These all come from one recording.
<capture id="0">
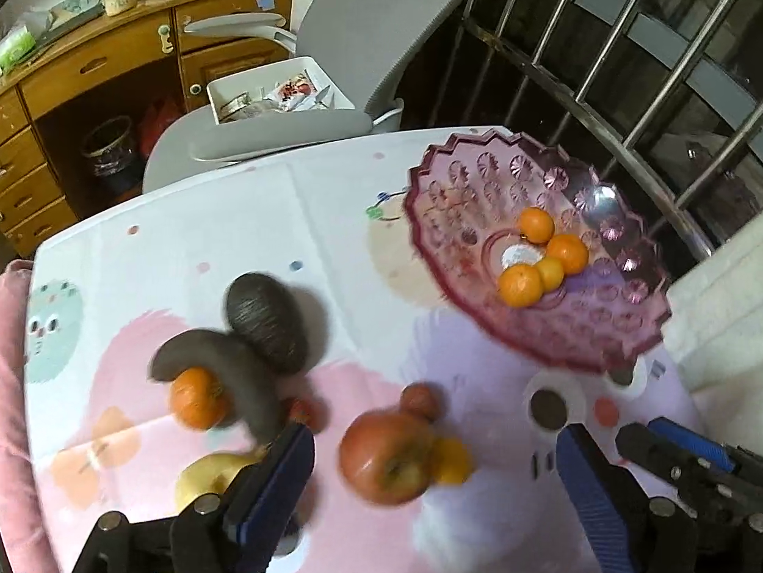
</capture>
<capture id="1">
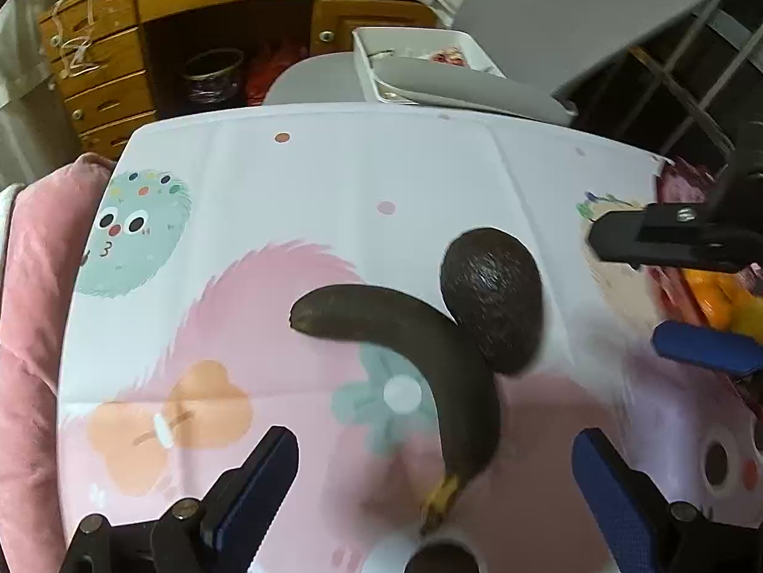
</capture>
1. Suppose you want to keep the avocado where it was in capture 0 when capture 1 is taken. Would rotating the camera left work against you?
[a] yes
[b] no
a
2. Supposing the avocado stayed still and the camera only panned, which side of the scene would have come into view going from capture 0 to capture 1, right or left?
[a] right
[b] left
b
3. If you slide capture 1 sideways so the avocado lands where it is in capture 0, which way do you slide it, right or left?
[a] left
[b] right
a
